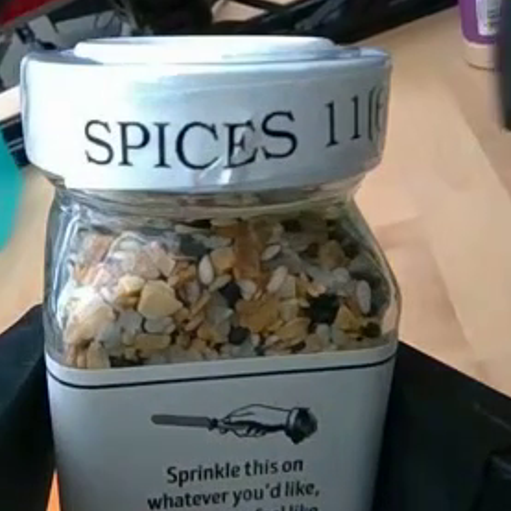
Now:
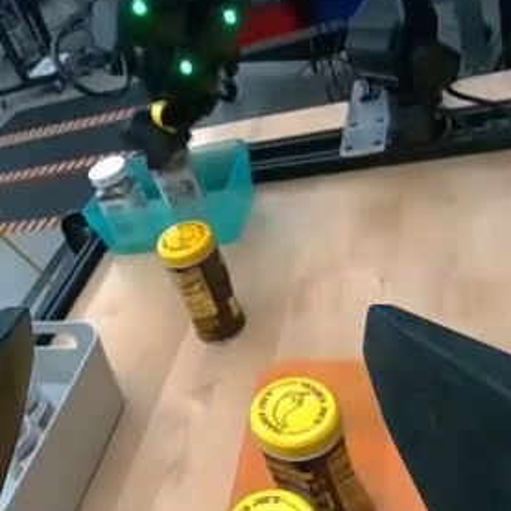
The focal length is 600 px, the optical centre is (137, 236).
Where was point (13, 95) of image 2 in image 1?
out of view
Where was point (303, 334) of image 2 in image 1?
hidden
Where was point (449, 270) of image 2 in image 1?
hidden
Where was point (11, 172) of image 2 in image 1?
out of view
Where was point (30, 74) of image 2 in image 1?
out of view
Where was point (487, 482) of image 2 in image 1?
on the gripper
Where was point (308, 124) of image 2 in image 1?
hidden
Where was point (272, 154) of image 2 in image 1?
hidden
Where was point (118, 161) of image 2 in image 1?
out of view
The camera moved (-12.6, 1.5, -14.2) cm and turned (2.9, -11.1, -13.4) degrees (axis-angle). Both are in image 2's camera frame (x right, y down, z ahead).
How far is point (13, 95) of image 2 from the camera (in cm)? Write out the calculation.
Same point in image 1: out of view, so can't triangulate
Depth: about 473.3 cm
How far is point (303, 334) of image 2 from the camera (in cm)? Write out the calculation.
Same point in image 1: hidden, so can't triangulate
Depth: about 52.0 cm
